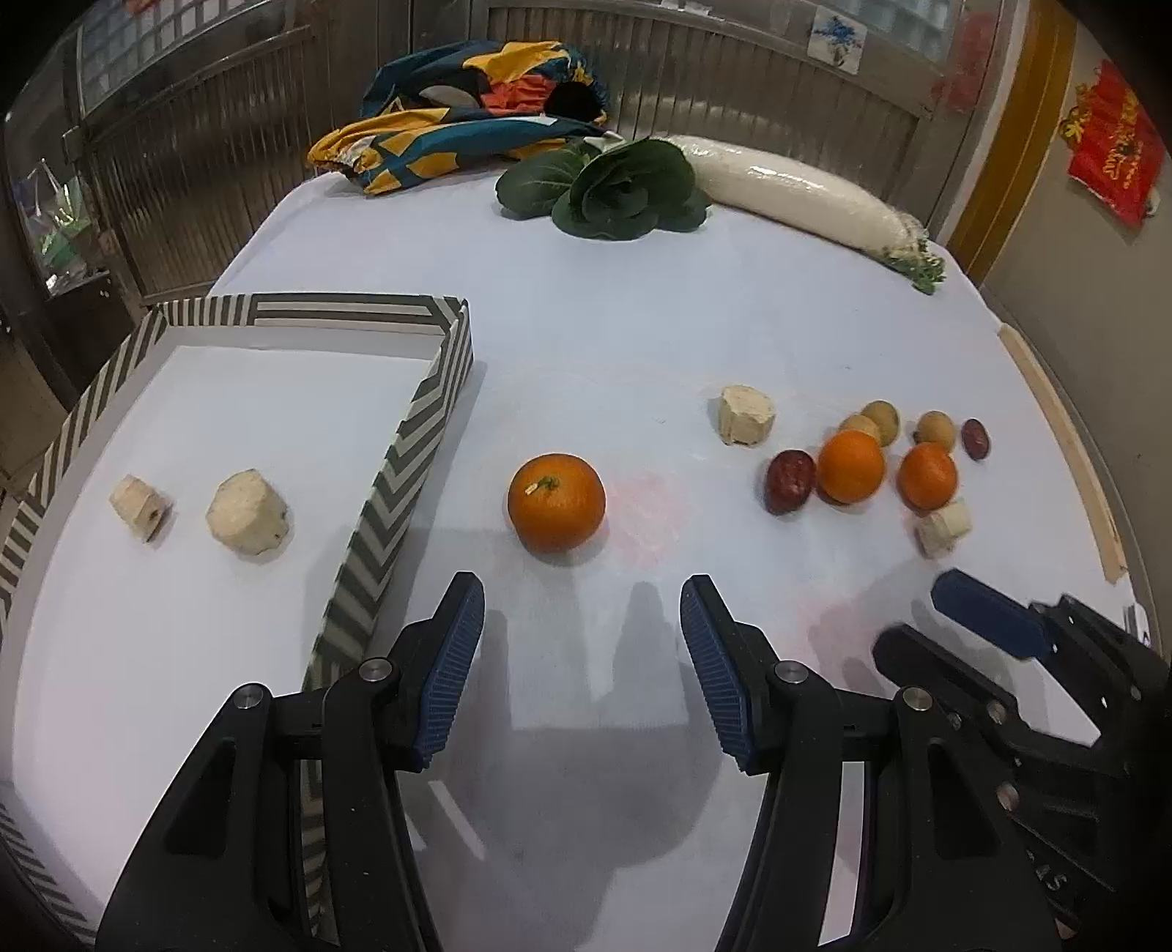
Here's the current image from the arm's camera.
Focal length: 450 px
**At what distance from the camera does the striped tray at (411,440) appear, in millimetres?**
Approx. 145 mm.

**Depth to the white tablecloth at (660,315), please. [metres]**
Approx. 0.24 m.

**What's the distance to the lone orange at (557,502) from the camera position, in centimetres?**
Approx. 14 cm.

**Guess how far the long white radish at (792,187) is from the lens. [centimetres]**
Approx. 32 cm.

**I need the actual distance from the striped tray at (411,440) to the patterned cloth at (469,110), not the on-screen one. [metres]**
Approx. 0.38 m.

